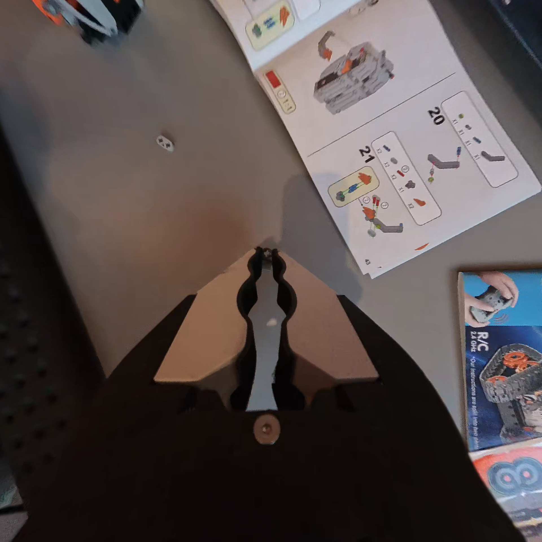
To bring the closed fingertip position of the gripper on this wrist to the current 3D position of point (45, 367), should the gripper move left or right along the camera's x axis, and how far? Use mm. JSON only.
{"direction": "left", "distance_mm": 178}

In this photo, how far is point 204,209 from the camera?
18.6 cm

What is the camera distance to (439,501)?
41mm

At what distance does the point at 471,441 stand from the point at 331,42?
29.7 cm

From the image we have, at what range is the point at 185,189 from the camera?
189 millimetres

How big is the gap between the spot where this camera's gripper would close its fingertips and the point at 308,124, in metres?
0.10

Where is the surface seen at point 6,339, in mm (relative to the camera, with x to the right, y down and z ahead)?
(-216, 56, 186)

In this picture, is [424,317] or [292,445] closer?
[292,445]

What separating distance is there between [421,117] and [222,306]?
7.48 inches

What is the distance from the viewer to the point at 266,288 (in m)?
0.18

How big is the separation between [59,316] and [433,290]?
11.57 inches

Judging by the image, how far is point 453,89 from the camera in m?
0.16

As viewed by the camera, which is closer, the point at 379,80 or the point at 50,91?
the point at 379,80

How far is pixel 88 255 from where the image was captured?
201 millimetres

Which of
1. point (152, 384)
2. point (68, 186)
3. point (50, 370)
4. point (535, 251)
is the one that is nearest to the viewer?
point (152, 384)

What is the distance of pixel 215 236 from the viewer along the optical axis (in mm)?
185

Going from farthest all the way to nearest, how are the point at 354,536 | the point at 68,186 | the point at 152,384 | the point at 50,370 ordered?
1. the point at 68,186
2. the point at 50,370
3. the point at 152,384
4. the point at 354,536

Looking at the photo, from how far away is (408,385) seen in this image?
6.2 centimetres

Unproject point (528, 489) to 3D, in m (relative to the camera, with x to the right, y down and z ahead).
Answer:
(0.169, 0.143, 0.149)

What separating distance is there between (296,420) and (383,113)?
0.20 m

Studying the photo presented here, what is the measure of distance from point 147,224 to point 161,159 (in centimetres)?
5.6

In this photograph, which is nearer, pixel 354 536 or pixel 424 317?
pixel 354 536

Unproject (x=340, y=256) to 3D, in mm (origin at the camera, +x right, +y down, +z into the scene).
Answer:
(52, -11, 171)

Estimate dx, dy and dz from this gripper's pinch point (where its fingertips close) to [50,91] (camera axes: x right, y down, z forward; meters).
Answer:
(-0.200, -0.152, 0.056)

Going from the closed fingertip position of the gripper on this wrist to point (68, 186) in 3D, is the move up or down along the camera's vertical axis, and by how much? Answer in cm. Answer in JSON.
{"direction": "up", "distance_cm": 6.3}

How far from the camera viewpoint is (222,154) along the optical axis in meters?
0.18

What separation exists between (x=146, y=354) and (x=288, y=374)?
0.05m
